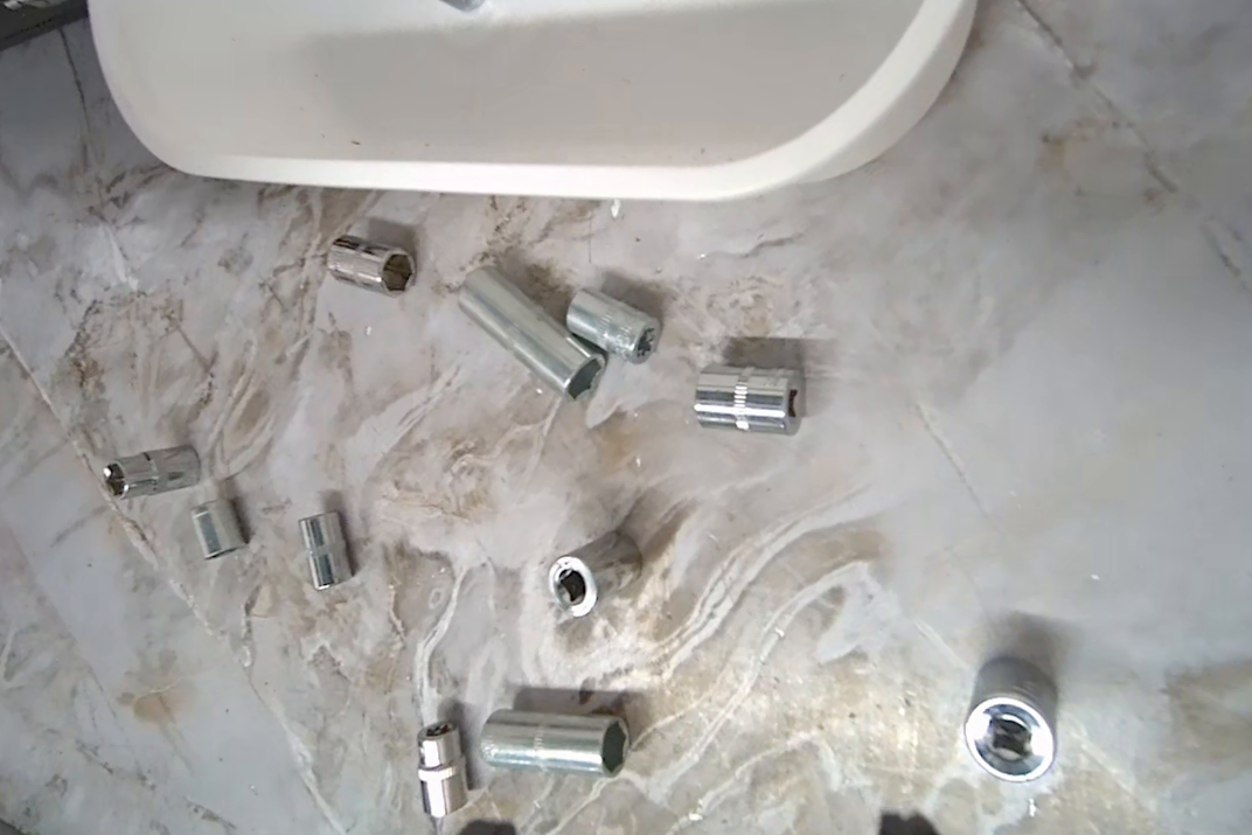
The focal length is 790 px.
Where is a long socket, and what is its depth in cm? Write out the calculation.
Position in the image: (502, 311)
Edge pixels: (465, 282), (593, 385)
Size in the image = √((593 - 465)² + (385 - 282)²) = 164 px
True size ≈ 5.0 cm
Depth = focal length · true size / size in the image = 790 · 5.0 / 164 = 24.1 cm
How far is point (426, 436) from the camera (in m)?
0.27
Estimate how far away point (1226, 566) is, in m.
0.17
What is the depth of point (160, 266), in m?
0.33
